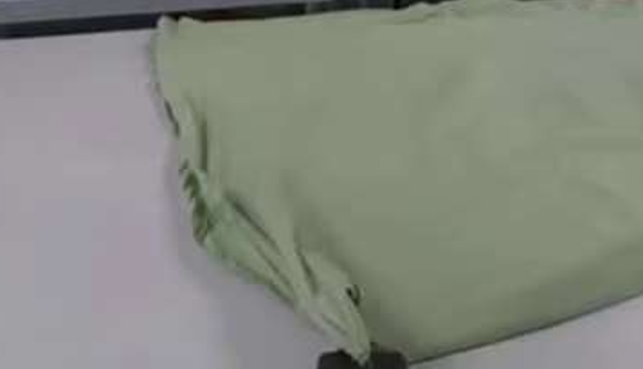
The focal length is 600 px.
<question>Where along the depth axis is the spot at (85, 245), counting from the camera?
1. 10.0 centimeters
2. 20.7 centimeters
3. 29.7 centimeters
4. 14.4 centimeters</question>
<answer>3</answer>
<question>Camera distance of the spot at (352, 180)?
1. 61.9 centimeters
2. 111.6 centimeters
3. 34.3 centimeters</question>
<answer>3</answer>
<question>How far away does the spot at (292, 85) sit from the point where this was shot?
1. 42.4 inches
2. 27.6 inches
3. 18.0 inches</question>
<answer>3</answer>
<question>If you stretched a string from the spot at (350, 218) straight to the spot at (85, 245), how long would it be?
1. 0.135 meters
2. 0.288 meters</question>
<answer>1</answer>
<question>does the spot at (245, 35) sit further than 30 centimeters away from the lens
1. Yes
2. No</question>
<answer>1</answer>
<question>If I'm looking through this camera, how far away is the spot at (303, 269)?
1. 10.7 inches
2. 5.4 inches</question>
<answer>1</answer>
